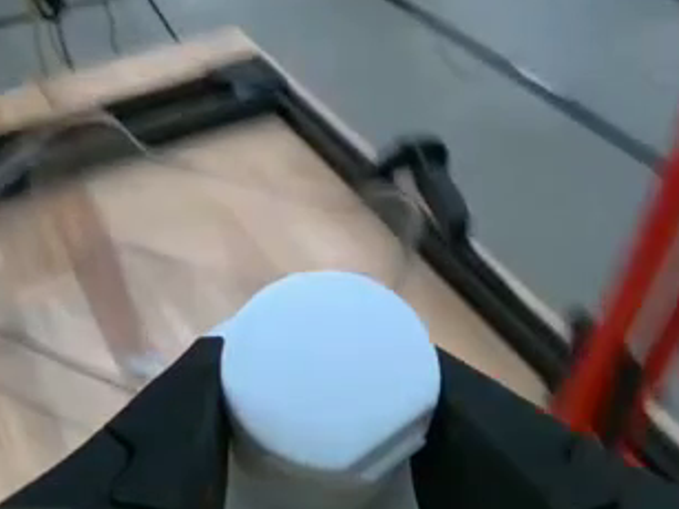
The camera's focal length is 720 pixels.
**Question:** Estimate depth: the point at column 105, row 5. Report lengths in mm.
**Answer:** 2820 mm

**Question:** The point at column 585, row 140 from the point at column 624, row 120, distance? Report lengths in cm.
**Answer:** 18.3 cm

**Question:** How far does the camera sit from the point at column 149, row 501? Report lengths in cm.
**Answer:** 5.9 cm

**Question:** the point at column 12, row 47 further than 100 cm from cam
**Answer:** yep

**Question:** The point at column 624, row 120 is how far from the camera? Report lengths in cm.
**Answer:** 228.3 cm

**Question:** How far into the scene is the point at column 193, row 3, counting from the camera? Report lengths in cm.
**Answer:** 286.7 cm

